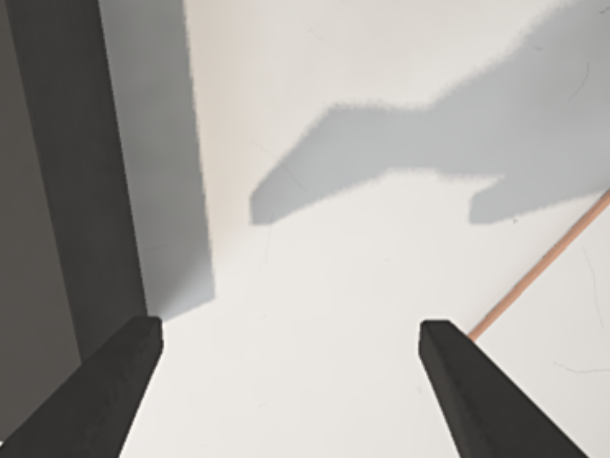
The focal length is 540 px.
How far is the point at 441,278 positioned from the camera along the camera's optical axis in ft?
0.67

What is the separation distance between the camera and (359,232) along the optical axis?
19.6cm

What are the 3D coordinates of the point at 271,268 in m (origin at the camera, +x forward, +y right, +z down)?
(0.199, -0.013, 0.015)

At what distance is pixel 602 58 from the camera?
0.18 metres

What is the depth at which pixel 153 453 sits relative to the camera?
22.4cm

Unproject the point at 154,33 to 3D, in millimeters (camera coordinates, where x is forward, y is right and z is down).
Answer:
(171, -48, -62)

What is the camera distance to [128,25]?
17.0 cm

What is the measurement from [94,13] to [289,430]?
171 millimetres

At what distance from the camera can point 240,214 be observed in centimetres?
19.2

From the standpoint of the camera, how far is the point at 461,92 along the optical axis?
182mm

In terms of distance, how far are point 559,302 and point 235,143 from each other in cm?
13.4

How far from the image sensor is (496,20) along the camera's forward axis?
17.5 centimetres

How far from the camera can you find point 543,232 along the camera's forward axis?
0.652 ft

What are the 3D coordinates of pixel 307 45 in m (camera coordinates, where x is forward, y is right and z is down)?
(0.175, 0.001, -0.059)

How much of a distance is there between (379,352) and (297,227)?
61mm
